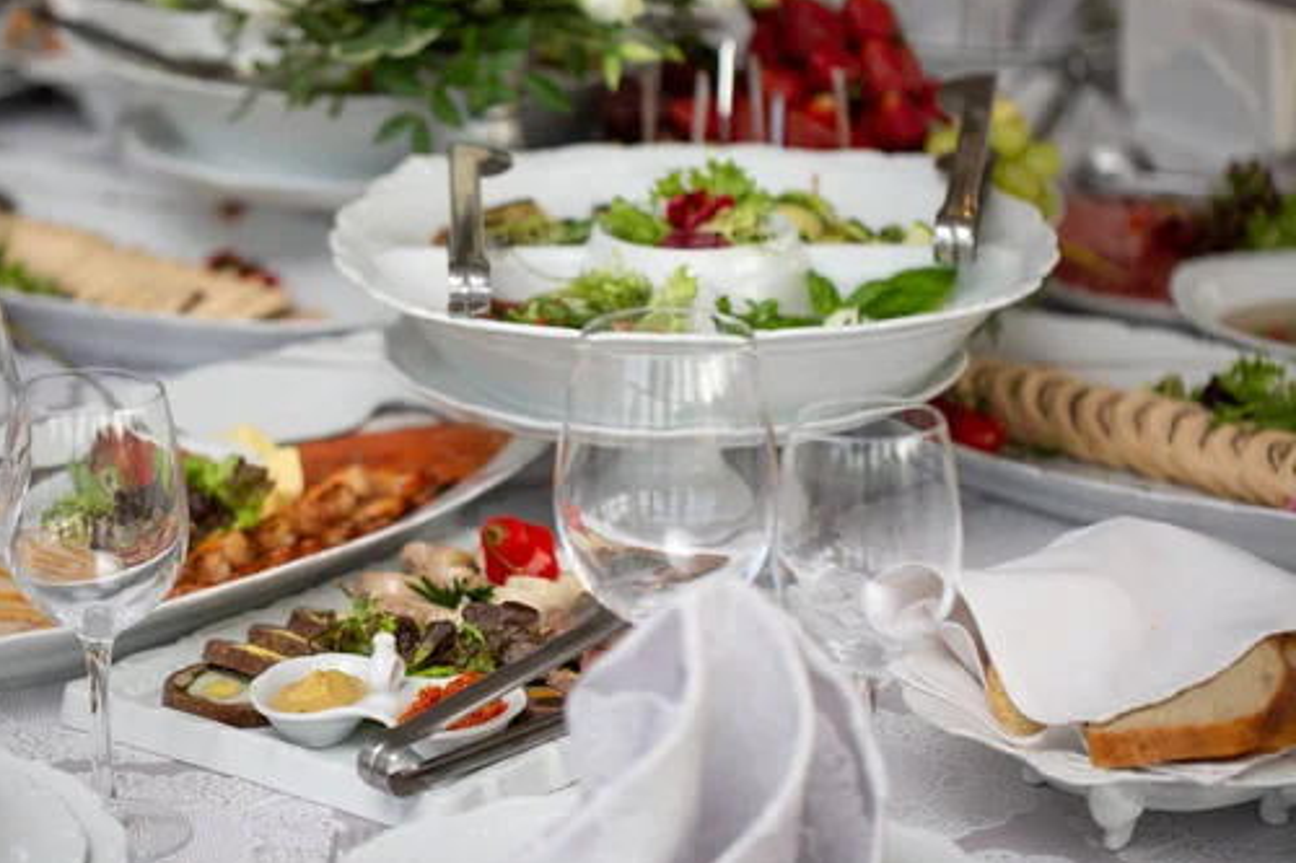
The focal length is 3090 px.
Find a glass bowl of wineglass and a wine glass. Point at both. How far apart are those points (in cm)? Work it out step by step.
Glass bowl of wineglass: at (664, 457), depth ≈ 111.5 cm
Wine glass: at (104, 537), depth ≈ 114.9 cm
Gap in the image plane ≈ 20.9 cm
Depth gap = 114.9 − 111.5 = 3.4 cm
Distance = √(gap in the image plane² + depth gap²) = √(20.9² + 3.4²) = 21.2 cm
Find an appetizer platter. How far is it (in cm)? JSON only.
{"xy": [706, 255], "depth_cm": 148.7}
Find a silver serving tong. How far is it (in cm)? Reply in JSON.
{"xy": [496, 747], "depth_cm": 123.7}
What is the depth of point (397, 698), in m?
1.26
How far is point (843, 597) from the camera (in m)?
1.14
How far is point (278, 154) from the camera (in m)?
1.96
